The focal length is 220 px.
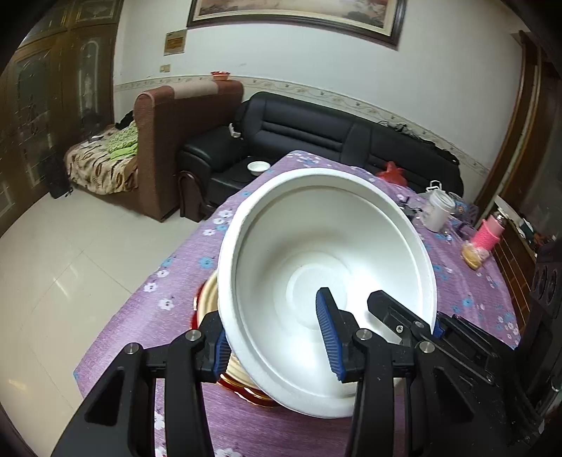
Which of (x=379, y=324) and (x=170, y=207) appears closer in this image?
(x=379, y=324)

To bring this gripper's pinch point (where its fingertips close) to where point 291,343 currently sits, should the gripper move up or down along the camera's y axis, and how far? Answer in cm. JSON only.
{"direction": "down", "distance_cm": 3.5}

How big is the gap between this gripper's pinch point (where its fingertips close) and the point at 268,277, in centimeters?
1.7

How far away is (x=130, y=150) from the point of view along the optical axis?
129.1 cm

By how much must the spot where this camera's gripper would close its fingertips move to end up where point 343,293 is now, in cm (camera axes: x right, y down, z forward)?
(4.9, 0.9, 2.9)

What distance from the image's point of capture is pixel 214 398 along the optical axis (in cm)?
17.9

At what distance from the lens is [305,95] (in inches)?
58.01

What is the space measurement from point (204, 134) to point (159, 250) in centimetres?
83.8

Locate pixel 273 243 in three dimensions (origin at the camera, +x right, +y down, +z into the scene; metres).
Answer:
(-0.004, 0.005, 0.143)

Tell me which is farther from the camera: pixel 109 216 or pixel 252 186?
pixel 109 216

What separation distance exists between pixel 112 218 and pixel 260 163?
1243mm

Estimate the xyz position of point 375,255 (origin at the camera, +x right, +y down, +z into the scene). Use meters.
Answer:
(0.077, 0.015, 0.163)

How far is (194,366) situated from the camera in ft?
0.210

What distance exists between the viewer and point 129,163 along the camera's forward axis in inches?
46.35

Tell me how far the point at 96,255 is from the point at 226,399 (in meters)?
1.505

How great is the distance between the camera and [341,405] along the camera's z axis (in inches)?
3.12

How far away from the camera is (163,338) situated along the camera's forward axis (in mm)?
214

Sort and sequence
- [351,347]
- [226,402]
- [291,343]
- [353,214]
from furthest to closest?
[226,402] → [353,214] → [291,343] → [351,347]

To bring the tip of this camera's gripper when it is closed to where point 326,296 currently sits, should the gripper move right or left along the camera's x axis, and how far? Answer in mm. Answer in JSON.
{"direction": "right", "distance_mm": 26}

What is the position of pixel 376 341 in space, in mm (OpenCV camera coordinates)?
(38, 41, 72)

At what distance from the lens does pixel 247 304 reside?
0.118 metres

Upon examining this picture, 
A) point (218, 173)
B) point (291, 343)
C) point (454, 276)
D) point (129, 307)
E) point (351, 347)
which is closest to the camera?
point (351, 347)

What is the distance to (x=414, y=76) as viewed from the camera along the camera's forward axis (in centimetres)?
107.6

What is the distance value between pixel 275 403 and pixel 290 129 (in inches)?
61.92

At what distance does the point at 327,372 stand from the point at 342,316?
1.74 inches

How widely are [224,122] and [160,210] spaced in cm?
83.1

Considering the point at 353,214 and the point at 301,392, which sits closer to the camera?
the point at 301,392
